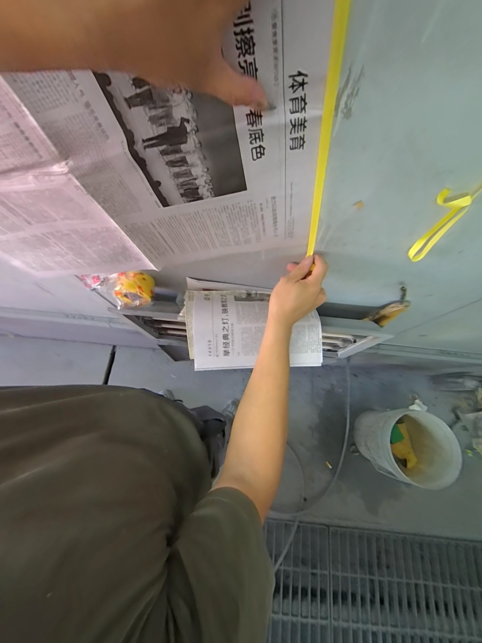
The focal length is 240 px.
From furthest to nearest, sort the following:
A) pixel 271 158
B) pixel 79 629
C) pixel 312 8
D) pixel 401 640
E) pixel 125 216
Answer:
1. pixel 401 640
2. pixel 125 216
3. pixel 271 158
4. pixel 312 8
5. pixel 79 629

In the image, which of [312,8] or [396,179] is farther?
[396,179]

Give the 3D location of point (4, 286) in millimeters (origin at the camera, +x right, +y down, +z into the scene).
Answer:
(-699, -104, 701)

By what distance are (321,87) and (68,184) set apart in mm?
282

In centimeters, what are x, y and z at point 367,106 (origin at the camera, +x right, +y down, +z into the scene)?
(11.6, -19.7, 21.8)

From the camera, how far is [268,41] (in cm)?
18.5

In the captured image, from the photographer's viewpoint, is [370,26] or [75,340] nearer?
[370,26]

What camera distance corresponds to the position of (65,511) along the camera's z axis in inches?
6.64

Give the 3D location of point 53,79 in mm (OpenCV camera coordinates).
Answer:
(-161, -208, 204)

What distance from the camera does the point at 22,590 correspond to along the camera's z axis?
13.0 cm

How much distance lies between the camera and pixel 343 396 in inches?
54.00

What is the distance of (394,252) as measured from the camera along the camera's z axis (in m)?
0.40

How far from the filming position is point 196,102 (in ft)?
0.73

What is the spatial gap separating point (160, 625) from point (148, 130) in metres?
0.40

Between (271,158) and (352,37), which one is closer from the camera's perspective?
(352,37)

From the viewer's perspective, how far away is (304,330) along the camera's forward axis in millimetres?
516

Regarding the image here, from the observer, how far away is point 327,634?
121.6 centimetres

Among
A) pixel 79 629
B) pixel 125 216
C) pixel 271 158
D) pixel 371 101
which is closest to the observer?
pixel 79 629

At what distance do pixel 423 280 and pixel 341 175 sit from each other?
0.32m

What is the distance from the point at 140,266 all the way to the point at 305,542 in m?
1.63

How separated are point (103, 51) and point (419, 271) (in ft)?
1.67

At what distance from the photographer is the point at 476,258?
0.39 meters

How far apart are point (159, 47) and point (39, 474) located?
32.0 centimetres
